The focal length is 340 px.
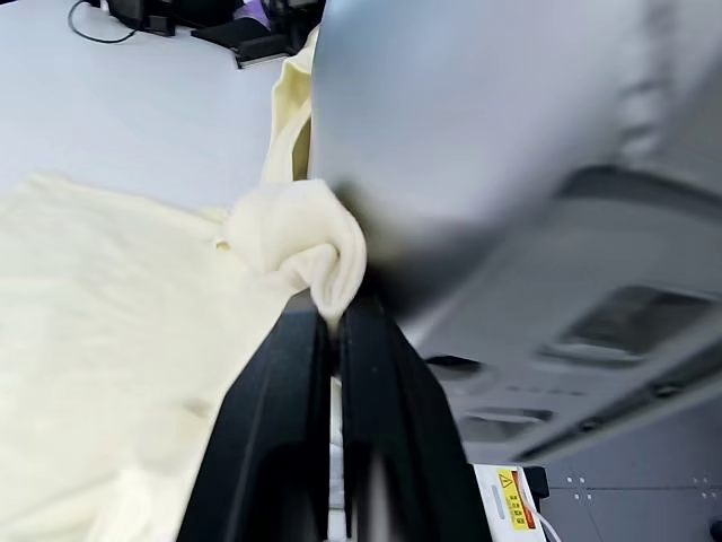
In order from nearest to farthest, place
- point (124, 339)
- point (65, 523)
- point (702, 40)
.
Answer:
point (702, 40) < point (65, 523) < point (124, 339)

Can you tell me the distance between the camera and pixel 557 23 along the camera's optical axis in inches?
2.46

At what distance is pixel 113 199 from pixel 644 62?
1.371ft

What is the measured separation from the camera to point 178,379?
241 millimetres

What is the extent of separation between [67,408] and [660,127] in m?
0.298

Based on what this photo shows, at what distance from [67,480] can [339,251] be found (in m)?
0.221

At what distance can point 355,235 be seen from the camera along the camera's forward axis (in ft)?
0.259

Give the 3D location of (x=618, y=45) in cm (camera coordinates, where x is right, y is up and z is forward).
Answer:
(4.8, 4.4, 6.2)

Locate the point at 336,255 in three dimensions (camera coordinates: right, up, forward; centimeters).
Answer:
(-0.5, 0.7, 8.2)

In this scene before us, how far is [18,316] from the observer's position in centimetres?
23.8

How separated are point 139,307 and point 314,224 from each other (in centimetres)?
24.8

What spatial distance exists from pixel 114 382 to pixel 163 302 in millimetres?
73

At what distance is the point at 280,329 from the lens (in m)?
0.070

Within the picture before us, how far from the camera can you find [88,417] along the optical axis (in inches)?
8.29

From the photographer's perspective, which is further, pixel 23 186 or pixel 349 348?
pixel 23 186

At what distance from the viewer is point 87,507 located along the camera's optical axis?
182 mm

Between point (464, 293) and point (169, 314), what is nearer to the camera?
point (464, 293)

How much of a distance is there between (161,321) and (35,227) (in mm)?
153

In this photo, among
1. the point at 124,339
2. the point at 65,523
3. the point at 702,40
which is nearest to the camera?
the point at 702,40

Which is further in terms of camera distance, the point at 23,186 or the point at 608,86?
the point at 23,186

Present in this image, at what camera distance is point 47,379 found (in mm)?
217

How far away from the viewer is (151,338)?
0.257m

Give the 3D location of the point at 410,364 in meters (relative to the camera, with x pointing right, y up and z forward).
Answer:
(0.010, -0.015, 0.064)
